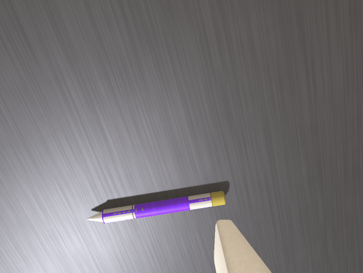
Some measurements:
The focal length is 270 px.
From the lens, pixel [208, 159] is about 21 cm away.
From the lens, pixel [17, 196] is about 22 cm away.
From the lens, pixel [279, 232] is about 24 cm away.
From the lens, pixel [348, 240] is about 25 cm away.
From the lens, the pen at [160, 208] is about 22 cm away.
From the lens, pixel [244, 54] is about 19 cm away.
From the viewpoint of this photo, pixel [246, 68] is 19 cm away.
